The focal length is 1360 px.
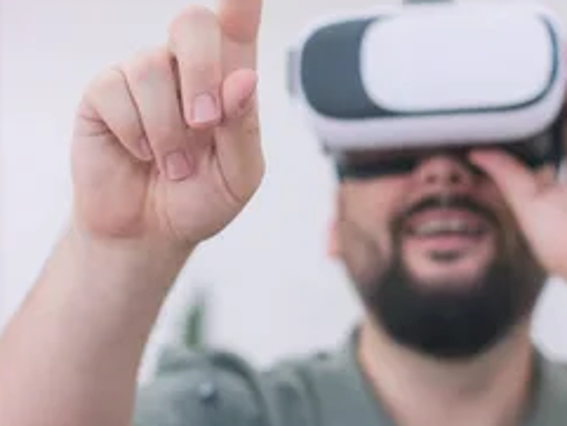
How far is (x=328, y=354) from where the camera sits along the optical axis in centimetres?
62

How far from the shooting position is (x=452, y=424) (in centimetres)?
58

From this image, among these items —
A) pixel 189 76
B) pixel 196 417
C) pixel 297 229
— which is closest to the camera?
pixel 189 76

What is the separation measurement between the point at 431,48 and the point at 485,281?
0.10 meters

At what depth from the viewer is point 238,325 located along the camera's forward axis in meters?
1.15

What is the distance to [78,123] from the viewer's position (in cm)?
44

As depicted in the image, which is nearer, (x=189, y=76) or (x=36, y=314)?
(x=189, y=76)

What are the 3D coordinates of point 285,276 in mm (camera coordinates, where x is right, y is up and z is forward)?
(2, -49, 1050)

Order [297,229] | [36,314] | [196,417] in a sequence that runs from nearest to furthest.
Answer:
[36,314] → [196,417] → [297,229]

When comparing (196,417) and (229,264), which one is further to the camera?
(229,264)

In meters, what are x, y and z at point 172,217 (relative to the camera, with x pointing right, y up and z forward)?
(-0.03, 0.00, 0.43)

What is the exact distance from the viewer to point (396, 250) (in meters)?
0.55

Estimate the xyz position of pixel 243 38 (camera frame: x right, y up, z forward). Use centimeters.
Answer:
(-1, 5, 41)

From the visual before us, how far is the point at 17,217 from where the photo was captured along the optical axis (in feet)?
3.83

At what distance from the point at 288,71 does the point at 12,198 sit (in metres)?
0.67

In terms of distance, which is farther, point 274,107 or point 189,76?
point 274,107

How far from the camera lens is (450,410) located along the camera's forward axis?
582mm

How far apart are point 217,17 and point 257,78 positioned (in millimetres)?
21

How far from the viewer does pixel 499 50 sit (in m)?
0.50

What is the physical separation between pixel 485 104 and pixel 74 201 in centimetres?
16

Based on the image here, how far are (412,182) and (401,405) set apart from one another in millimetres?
106

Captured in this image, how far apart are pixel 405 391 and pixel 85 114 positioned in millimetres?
220

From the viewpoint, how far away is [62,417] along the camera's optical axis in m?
0.48
